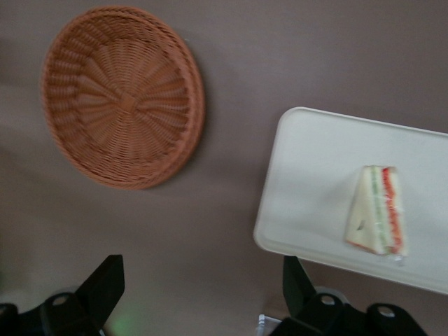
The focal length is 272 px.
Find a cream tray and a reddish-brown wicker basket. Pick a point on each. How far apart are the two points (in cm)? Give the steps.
Cream tray: pixel (315, 175), depth ≈ 46.9 cm
Reddish-brown wicker basket: pixel (123, 95), depth ≈ 48.1 cm
Difference across the image ≈ 36.5 cm
Depth difference = 48.1 - 46.9 = 1.2 cm
Straight-line distance = sqrt(difference across the image^2 + depth difference^2) = sqrt(36.5^2 + 1.2^2) = 36.5 cm
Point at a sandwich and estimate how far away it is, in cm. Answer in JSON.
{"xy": [377, 210], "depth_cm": 39.0}
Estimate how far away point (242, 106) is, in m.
0.464
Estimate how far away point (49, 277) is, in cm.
62.4
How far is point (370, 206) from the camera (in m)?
0.407
